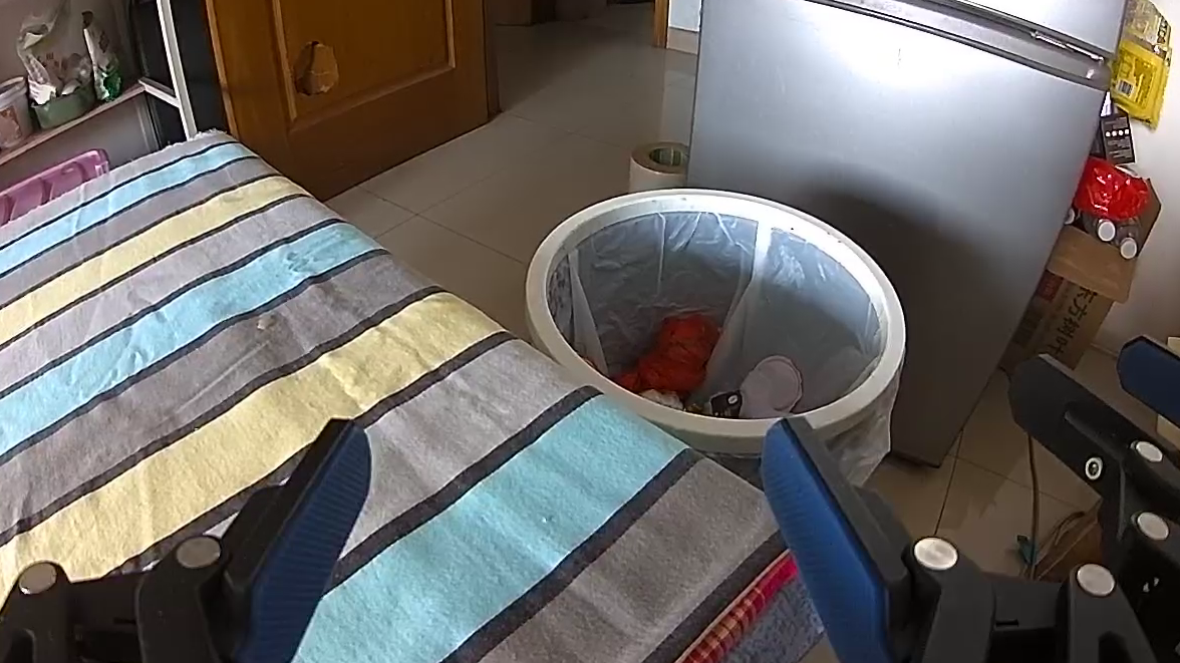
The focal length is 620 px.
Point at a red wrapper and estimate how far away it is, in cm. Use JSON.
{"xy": [673, 348], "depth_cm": 49.4}
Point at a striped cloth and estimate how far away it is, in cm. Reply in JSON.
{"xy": [171, 375], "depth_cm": 25.0}
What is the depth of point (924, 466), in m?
0.758
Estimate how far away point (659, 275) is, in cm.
49.3
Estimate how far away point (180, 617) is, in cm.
5.4
